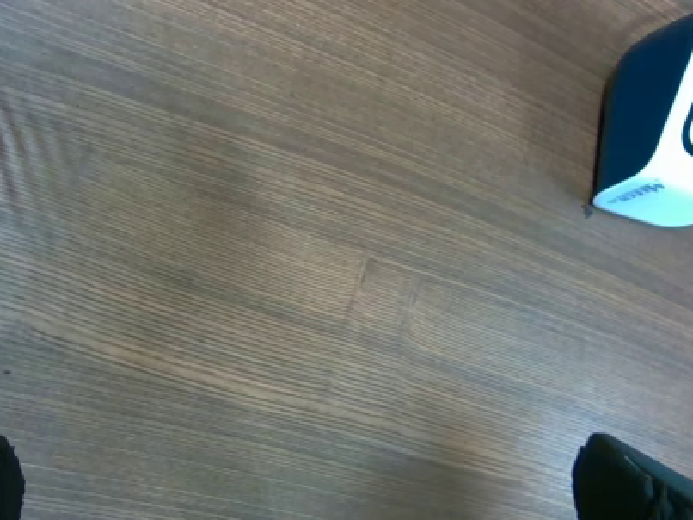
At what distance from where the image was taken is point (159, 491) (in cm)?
27.7

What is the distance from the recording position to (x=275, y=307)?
31.1 centimetres

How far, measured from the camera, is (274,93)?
1.067ft

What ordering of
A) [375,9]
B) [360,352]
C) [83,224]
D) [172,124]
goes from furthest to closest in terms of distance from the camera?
[375,9], [360,352], [172,124], [83,224]

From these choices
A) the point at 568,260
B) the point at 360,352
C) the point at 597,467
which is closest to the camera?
the point at 597,467

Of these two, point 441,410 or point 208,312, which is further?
point 441,410

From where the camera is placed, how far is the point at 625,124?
385mm

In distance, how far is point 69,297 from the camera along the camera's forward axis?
271mm

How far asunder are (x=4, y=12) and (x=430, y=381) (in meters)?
0.311

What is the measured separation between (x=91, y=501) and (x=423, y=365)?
197 millimetres

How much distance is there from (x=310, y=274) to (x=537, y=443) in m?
0.185

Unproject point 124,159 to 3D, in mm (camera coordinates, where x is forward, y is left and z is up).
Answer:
(289, 118, 54)

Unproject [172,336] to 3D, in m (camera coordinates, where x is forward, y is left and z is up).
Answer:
(0.288, 0.092, -0.040)

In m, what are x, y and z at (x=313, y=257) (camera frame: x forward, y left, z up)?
(0.323, 0.020, 0.001)

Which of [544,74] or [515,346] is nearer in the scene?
[515,346]

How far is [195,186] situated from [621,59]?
1.023 ft

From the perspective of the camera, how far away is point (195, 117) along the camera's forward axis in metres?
0.306

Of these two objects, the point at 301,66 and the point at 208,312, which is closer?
the point at 208,312

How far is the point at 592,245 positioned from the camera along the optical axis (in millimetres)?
401

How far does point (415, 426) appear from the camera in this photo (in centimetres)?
33.6

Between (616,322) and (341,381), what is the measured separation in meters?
0.207

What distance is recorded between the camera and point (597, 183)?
39.8 cm

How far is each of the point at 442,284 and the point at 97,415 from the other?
0.212 meters
